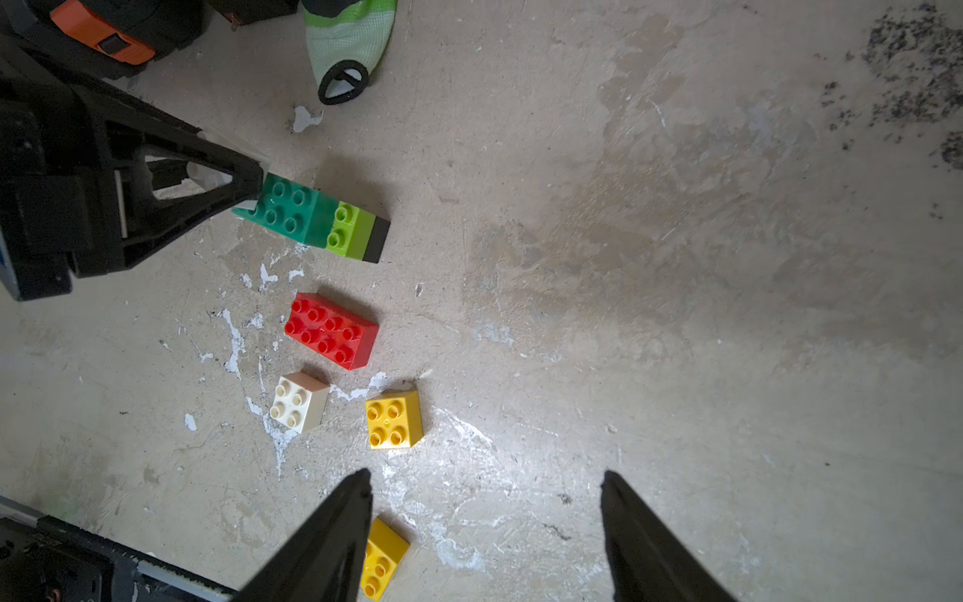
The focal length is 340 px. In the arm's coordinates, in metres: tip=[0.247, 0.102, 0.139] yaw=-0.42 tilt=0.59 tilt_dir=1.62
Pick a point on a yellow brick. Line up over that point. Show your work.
Yellow brick: pixel (382, 557)
Spot straight below the gripper: (539, 394)
Error right in the picture ≈ -0.104 m
Error up in the picture ≈ -0.106 m
Picture right, in the arm's axes = (cos(yaw), sin(yaw)) = (cos(-0.42), sin(-0.42)) = (0.913, -0.408)
Picture up, in the arm's axes = (-sin(yaw), cos(yaw)) = (0.408, 0.913)
Move = error right * picture right + error up * picture up = -0.104 * (0.913, -0.408) + (-0.106) * (0.408, 0.913) = (-0.138, -0.054) m
Goal = tip + move = (0.247, 0.102) + (-0.138, -0.054) = (0.109, 0.048) m
Length of the move = sqrt((-0.138)^2 + (-0.054)^2) = 0.148 m
Lined up before the move (within 0.02 m)? 0.148 >= 0.02, so no
